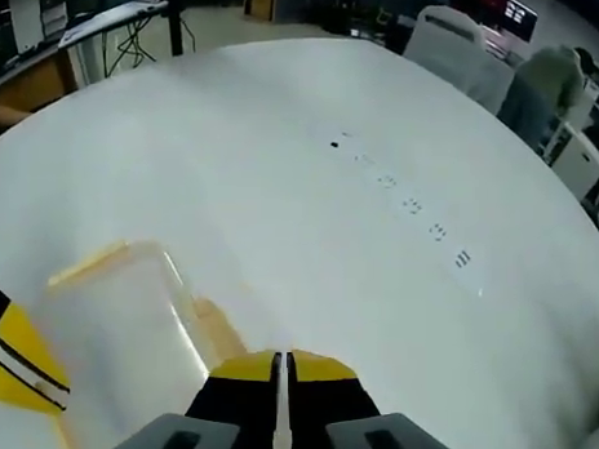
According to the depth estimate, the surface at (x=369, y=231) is 0.267 meters from the camera.
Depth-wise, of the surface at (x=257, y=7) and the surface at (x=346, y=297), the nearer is the surface at (x=346, y=297).
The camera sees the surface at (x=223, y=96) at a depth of 0.405 meters.
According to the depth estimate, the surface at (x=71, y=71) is 1.195 meters from the camera.
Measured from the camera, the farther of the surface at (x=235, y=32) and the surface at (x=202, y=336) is the surface at (x=235, y=32).
